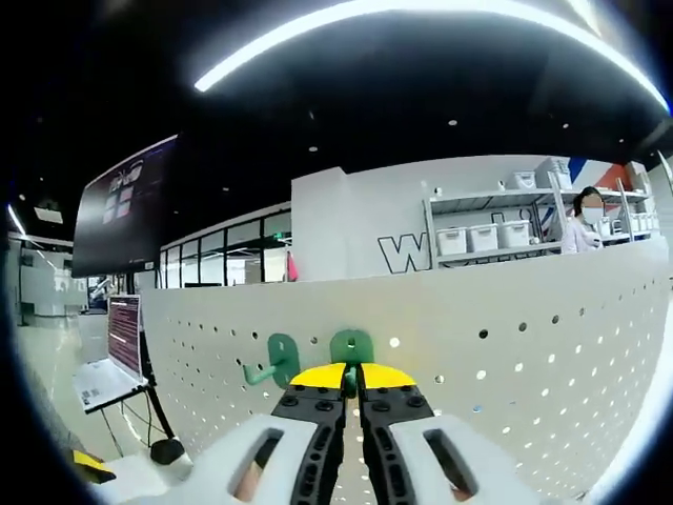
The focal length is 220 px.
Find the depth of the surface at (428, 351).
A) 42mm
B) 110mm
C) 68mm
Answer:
B)
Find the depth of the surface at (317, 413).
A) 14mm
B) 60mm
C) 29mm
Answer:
B)
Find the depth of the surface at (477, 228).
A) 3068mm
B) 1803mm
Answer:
B)
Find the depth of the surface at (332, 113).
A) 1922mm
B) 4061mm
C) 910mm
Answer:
A)
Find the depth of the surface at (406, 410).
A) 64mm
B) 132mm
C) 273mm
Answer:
A)
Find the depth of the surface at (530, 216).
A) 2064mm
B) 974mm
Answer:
A)
